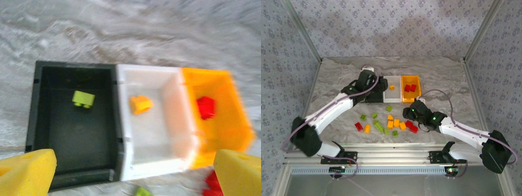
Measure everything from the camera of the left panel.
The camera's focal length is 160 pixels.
Input: Distance from the jaw tips to the orange lego at (x=140, y=103) along the approach axis?
A. 11.5 cm B. 19.8 cm
Output: B
Input: What's the horizontal offset of the lime lego at (x=83, y=98) from the tool tip in this view?
A. right 8.8 cm B. left 8.8 cm
Output: B
Input: quick check: the orange lego at (x=140, y=103) left or right of the tool tip
A. right B. left
Output: A
Input: Say the depth of the lime lego at (x=83, y=98).
A. 60.1 cm B. 27.7 cm C. 130.0 cm
Output: B
